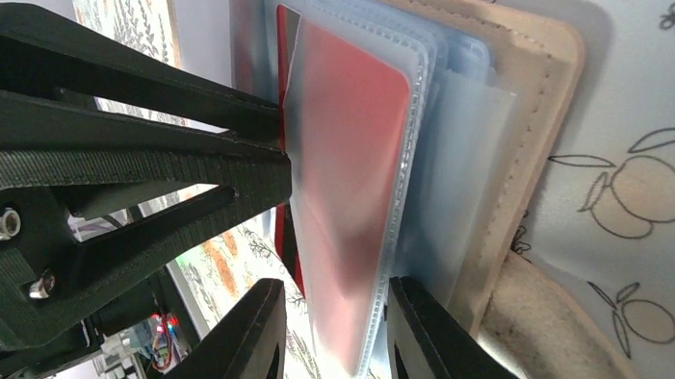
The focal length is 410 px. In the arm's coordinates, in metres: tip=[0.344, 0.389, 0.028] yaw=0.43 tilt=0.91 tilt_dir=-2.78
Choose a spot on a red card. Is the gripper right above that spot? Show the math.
Red card: pixel (358, 129)
Where the gripper would land: (363, 287)
Gap right in the picture ≈ -0.003 m
Gap up in the picture ≈ 0.039 m
Picture right, in the arm's axes = (cos(yaw), sin(yaw)) = (cos(0.43), sin(0.43)) = (0.909, 0.417)
Picture up, in the arm's axes = (-sin(yaw), cos(yaw)) = (-0.417, 0.909)
Move = gap right × picture right + gap up × picture up = -0.003 × (0.909, 0.417) + 0.039 × (-0.417, 0.909) = (-0.019, 0.034) m
Target = tip + move = (0.344, 0.389) + (-0.019, 0.034) = (0.325, 0.423) m
Length of the move = √((-0.019)² + 0.034²) = 0.039 m
Lined up (within 0.02 m)? 0.039 ≥ 0.02, so no
